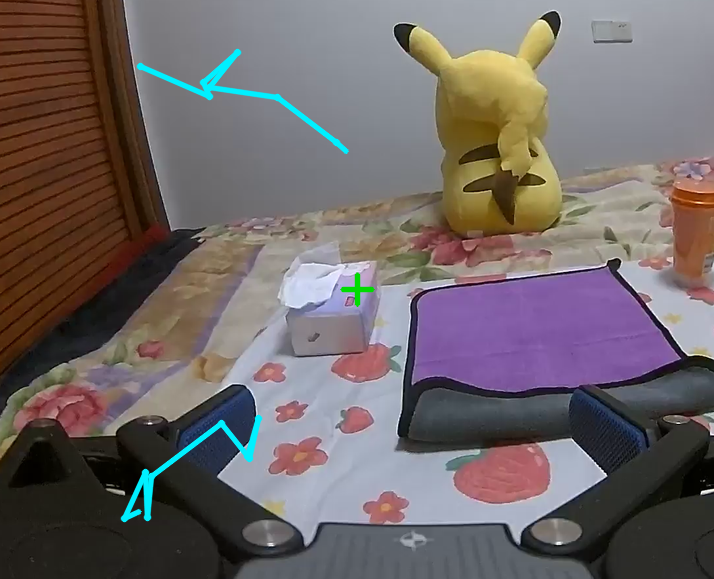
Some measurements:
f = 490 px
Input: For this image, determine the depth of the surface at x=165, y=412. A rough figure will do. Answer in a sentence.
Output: The camera is 21 in from the surface at x=165, y=412.
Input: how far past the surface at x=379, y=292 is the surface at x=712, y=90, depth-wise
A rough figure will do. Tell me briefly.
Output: Roughly 31 in farther from the camera.
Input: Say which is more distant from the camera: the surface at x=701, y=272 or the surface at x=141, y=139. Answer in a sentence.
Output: It's the surface at x=141, y=139.
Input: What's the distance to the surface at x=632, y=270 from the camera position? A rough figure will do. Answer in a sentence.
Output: That's 24 in.
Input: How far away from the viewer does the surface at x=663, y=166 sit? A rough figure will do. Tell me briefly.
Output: About 41 in from the camera.
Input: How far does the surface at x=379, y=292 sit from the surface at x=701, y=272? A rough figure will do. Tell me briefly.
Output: Around 18 in.
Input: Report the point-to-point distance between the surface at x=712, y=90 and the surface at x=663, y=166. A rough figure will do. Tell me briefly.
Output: Just about 38 in.
